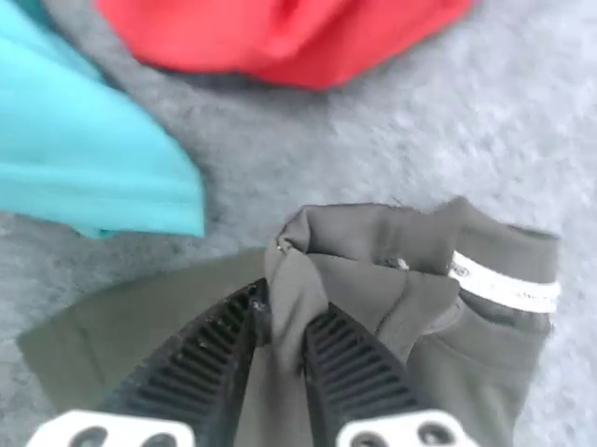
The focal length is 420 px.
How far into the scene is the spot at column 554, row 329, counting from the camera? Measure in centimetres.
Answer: about 20.0 cm
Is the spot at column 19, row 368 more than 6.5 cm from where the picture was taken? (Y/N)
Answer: Y
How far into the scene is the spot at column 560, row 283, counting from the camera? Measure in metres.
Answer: about 0.198 m
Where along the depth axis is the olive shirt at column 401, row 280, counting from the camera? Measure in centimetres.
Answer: about 15.6 cm
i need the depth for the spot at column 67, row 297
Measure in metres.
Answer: about 0.156 m
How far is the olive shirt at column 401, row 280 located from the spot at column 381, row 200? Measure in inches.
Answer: about 1.5 in
